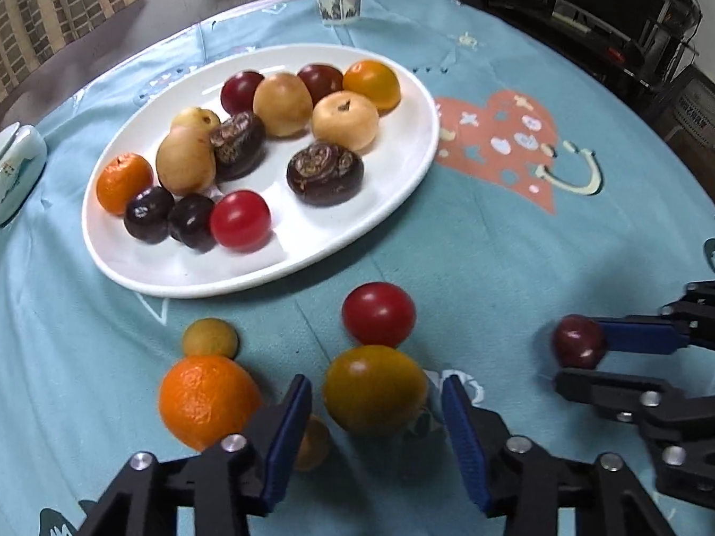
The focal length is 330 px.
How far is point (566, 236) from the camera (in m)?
0.18
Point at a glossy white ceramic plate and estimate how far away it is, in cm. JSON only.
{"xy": [167, 269], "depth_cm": 15.5}
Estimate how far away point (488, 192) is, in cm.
19.5
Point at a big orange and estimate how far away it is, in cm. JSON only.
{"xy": [208, 396], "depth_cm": 10.7}
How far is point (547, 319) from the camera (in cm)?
16.2
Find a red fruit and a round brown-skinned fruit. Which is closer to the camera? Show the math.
Red fruit: pixel (379, 314), depth ≈ 13.6 cm
Round brown-skinned fruit: pixel (323, 173), depth ≈ 16.1 cm
Compare the depths: 13.6 < 16.1
Closer: red fruit
